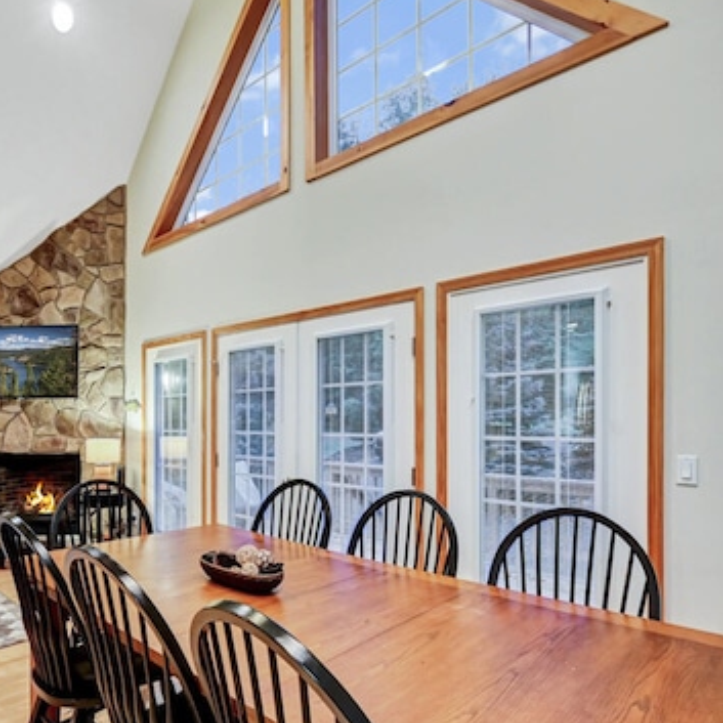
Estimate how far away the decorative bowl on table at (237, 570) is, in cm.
181.0
